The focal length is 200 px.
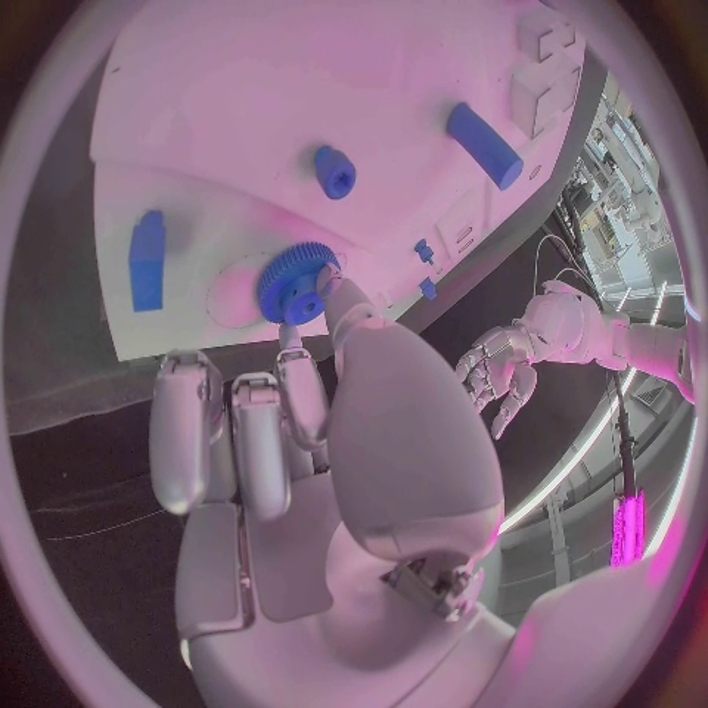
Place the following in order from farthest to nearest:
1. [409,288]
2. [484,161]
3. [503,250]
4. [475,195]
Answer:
[503,250] → [409,288] → [475,195] → [484,161]

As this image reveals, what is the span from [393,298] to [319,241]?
17.9 centimetres

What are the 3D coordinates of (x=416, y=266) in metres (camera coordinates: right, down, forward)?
(0.086, -0.086, 0.227)

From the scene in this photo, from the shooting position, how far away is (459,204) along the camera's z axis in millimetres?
152

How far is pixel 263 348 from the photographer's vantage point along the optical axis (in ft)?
0.657

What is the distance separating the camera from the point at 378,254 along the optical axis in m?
0.167

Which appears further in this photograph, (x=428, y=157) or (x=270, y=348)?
(x=270, y=348)

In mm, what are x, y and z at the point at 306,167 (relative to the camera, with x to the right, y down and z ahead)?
(-16, -59, 64)

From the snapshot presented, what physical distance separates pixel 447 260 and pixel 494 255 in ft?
0.930

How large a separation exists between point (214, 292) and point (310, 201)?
75 mm

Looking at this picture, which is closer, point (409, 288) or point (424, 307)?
point (409, 288)

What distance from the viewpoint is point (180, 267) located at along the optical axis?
78 millimetres

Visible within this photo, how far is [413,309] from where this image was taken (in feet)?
1.282

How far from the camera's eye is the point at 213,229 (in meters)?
0.075

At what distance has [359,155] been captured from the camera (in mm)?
71

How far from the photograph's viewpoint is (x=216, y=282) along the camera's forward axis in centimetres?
10.0

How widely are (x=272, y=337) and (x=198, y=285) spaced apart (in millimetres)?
99
